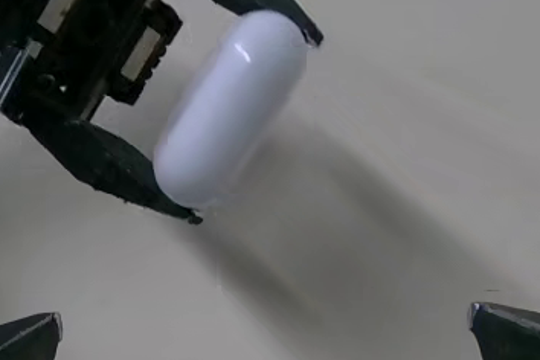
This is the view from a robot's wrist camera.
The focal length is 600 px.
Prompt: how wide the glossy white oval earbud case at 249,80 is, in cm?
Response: I'd put it at 2.3 cm.

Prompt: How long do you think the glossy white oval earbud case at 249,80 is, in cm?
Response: Roughly 5.4 cm.

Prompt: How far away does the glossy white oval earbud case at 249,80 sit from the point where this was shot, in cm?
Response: Around 14.4 cm.

